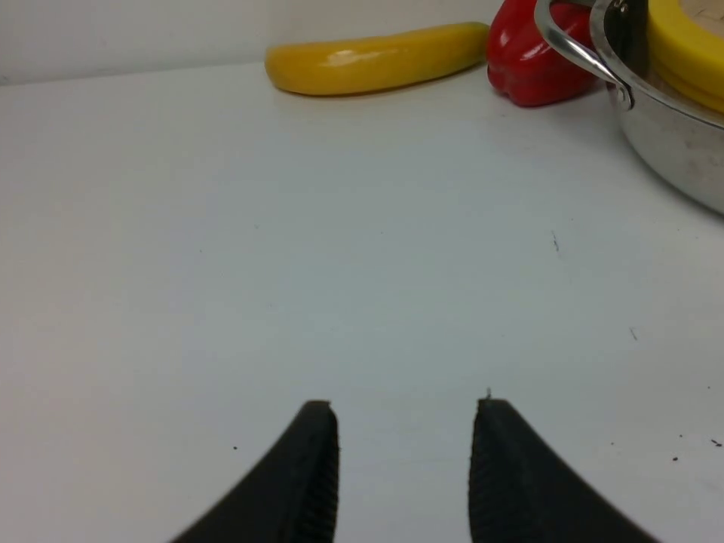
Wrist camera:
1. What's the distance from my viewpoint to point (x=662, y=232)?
Point (x=662, y=232) sits about 35 cm away.
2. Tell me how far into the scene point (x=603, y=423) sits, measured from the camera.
I'd say 27 cm.
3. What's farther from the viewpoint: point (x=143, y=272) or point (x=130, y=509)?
point (x=143, y=272)
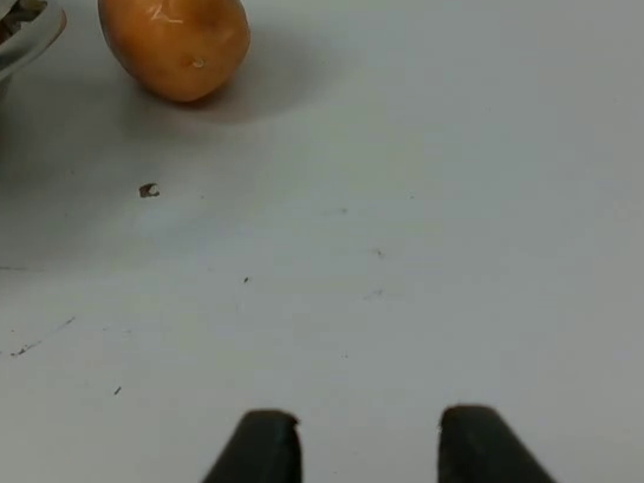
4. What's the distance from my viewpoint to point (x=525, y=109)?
Point (x=525, y=109) sits about 46 cm away.
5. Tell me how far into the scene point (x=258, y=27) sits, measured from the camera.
I'd say 54 cm.
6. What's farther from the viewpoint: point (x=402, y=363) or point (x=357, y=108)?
point (x=357, y=108)
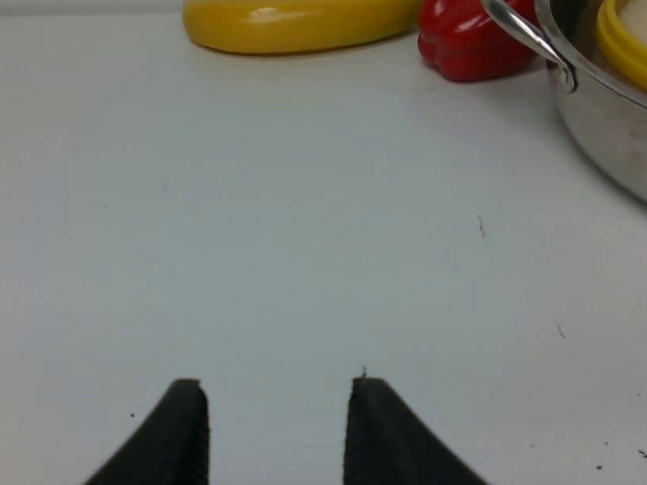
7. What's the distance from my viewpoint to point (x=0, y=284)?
Point (x=0, y=284) sits about 32 cm away.
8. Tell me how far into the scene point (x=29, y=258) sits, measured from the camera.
I'd say 33 cm.
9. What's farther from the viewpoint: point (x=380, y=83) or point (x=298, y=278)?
point (x=380, y=83)
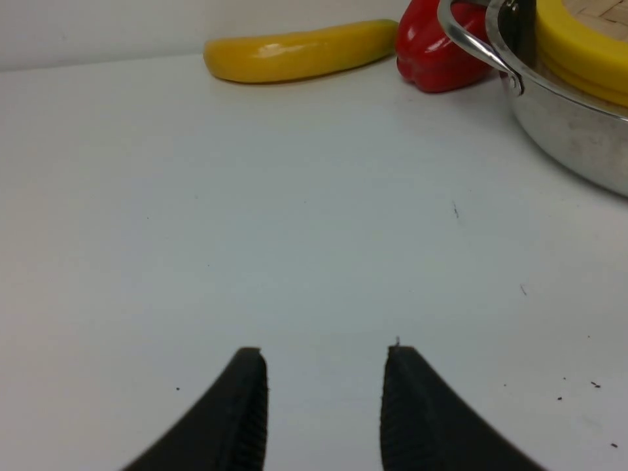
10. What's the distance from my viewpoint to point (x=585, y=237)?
Point (x=585, y=237) sits about 33 cm away.
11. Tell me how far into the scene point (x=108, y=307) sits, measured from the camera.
I'd say 32 cm.
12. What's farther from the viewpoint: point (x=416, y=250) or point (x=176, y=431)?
point (x=416, y=250)
